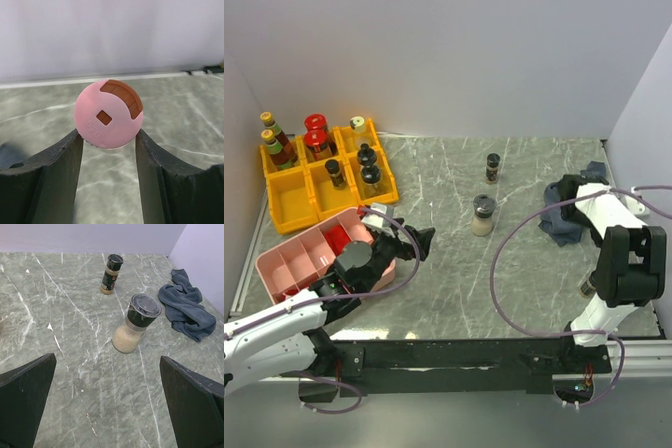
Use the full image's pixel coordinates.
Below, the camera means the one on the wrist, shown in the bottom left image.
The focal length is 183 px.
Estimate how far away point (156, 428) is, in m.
0.344
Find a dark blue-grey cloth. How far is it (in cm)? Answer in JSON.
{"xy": [187, 313], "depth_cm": 51.1}
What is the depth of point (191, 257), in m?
0.754
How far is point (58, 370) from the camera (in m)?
0.352
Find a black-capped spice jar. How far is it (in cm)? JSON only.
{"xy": [111, 272], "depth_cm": 47.5}
